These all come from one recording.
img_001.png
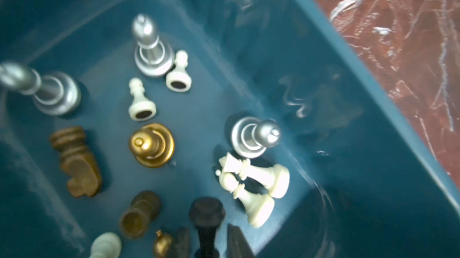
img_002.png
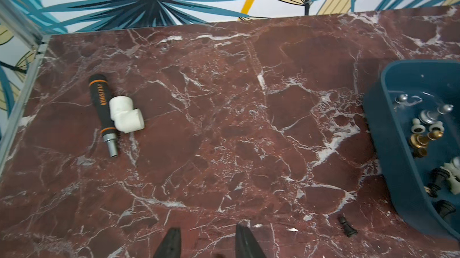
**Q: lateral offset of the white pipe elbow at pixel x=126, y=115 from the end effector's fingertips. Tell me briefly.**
Around 13.5 centimetres left.

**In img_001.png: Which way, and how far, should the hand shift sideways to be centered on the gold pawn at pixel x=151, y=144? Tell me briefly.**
2.7 centimetres left or so.

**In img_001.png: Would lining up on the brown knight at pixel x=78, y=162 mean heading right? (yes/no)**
no

